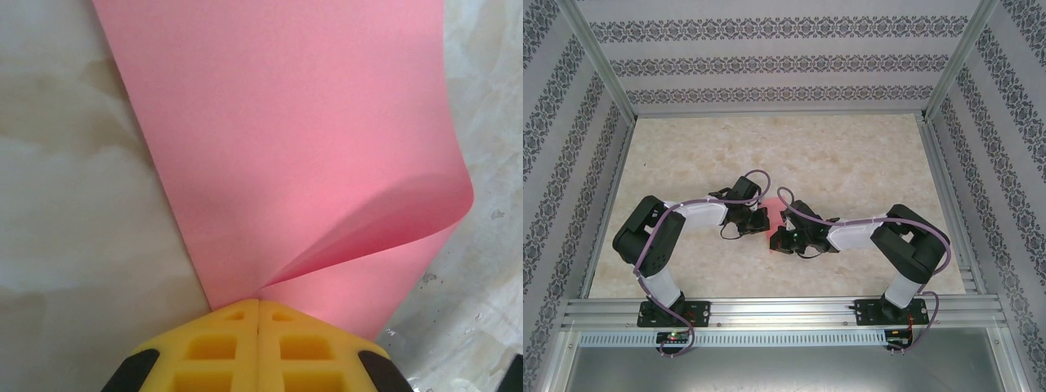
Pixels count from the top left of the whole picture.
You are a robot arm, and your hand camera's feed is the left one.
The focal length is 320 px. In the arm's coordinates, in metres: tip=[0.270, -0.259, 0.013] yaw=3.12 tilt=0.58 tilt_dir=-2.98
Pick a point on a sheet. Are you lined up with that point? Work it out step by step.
Sheet: at (287, 123)
Going straight down, the gripper lands at: (255, 312)
Error right in the picture ≈ 0.010 m
Error up in the picture ≈ 0.054 m
Picture right, in the arm's axes = (cos(yaw), sin(yaw)) = (cos(3.12), sin(3.12)) = (-1.000, 0.022)
Picture up, in the arm's axes = (-sin(yaw), cos(yaw)) = (-0.022, -1.000)
Move = error right * picture right + error up * picture up = 0.010 * (-1.000, 0.022) + 0.054 * (-0.022, -1.000) = (-0.011, -0.054) m
Target = tip + move = (0.270, -0.259) + (-0.011, -0.054) = (0.259, -0.313) m
Length of the move = sqrt((-0.011)^2 + (-0.054)^2) = 0.055 m
Lined up (within 0.02 m)? 0.055 >= 0.02, so no
